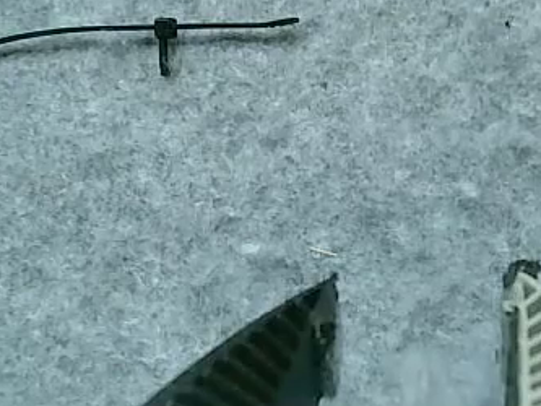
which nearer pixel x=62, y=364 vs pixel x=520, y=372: Pixel x=520, y=372.
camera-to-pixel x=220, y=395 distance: 0.106 m.
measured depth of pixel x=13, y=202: 0.203 m.
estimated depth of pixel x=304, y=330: 0.123 m.
